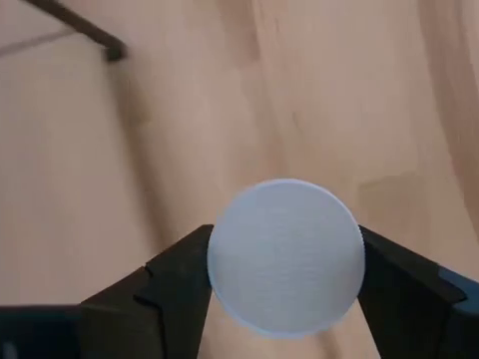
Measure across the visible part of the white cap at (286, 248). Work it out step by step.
Actual size ≈ 4.5 cm
Edge pixels: (286, 179), (286, 336)
Size in pixels = 336 - 179 = 157 px
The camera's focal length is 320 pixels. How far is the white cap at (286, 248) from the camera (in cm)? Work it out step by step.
Distance from the camera = focal length * actual size / size in pixels = 320 * 4.5 / 157 = 9.2 cm
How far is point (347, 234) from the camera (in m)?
0.09
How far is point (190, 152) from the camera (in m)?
0.25
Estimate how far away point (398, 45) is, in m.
0.23
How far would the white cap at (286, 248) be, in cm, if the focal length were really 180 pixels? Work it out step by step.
Distance from the camera = focal length * actual size / size in pixels = 180 * 4.5 / 157 = 5.2 cm
